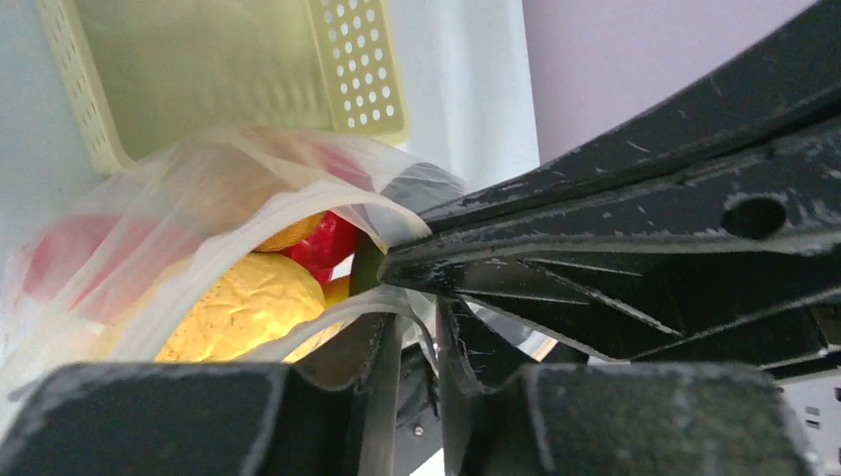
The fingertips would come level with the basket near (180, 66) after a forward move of 20 cm.
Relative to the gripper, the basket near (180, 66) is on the left.
